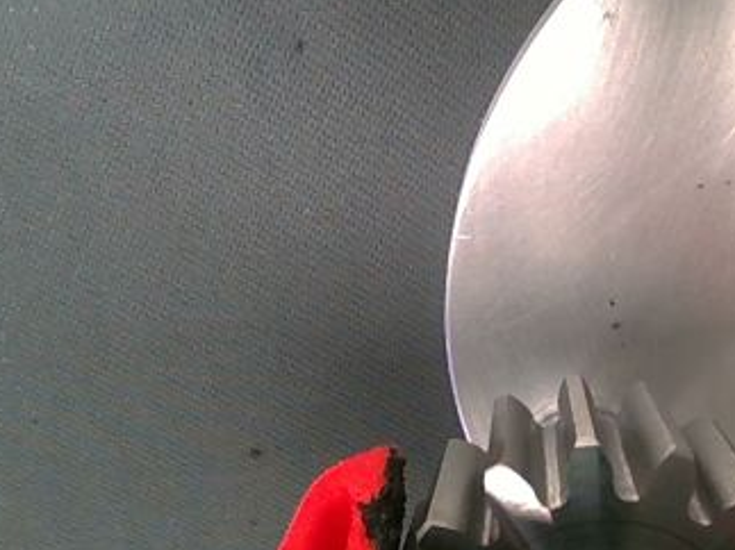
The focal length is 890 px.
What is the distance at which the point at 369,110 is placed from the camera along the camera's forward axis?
0.378 feet

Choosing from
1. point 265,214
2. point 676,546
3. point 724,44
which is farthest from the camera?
point 265,214

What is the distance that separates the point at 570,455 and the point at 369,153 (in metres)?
0.053

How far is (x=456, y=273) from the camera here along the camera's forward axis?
0.115m

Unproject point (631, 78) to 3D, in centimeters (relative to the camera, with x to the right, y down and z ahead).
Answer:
(3.1, -2.4, 10.2)

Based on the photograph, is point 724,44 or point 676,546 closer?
point 676,546

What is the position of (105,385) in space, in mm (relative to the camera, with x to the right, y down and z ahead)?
(-37, 16, 136)

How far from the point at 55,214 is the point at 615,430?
3.17 inches

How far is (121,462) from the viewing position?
141 mm

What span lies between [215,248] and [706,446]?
71 millimetres

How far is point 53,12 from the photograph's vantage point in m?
0.116

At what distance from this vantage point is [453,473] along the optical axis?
0.087 metres

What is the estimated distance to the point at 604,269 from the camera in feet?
0.368

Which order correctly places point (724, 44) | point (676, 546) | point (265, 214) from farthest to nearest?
point (265, 214)
point (724, 44)
point (676, 546)

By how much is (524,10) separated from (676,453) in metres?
0.059

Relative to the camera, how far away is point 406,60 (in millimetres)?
112

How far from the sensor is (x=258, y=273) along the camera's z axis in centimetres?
12.6

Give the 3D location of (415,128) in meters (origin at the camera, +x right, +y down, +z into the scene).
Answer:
(0.006, -0.019, 0.115)

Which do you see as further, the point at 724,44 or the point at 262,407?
the point at 262,407

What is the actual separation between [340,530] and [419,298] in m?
0.047

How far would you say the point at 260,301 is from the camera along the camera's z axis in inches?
5.01

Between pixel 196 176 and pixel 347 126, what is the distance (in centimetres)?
2.1
